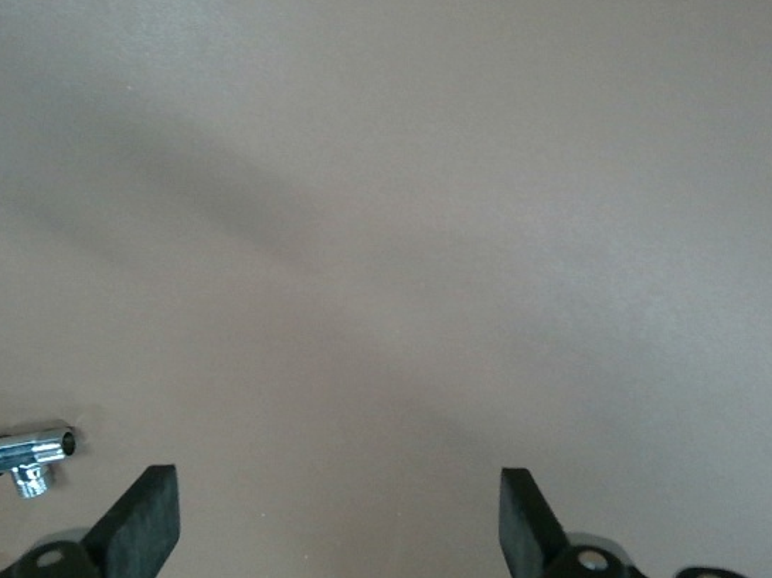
Q: Q: how far are the fingertips from the chrome fitting located at (21, 449)?
(A) 99 mm
(B) 395 mm
(C) 157 mm
(D) 249 mm
A: D
